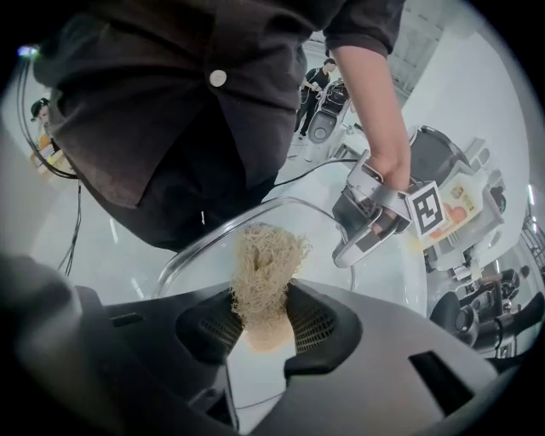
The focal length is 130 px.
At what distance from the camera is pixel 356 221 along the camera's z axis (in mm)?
193

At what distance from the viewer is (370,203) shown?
166 mm

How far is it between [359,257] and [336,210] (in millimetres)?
96

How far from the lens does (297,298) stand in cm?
8.2

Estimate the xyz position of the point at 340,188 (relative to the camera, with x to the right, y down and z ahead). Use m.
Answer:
(0.187, -0.075, 0.318)

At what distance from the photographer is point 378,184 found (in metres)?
0.146

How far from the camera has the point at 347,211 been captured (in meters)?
0.209

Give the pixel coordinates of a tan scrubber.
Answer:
[264,264]

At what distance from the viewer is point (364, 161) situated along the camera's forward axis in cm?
16.0

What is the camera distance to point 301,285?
0.082m

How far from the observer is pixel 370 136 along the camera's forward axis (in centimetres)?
14.4

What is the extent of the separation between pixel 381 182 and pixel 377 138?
64mm

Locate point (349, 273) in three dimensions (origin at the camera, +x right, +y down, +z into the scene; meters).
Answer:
(0.189, 0.138, 0.267)

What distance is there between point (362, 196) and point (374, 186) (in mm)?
22
